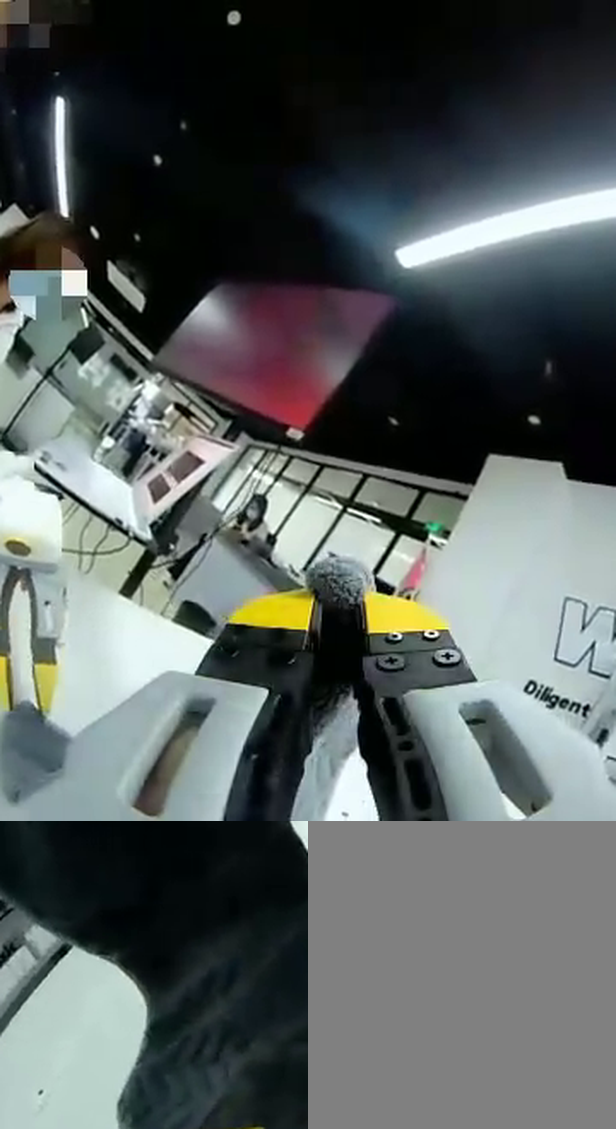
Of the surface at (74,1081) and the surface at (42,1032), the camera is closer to the surface at (74,1081).
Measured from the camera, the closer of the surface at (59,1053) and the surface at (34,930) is the surface at (59,1053).
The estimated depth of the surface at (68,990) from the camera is 730 mm.
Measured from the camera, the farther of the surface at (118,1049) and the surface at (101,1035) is the surface at (101,1035).
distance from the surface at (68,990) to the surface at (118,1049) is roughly 411 mm
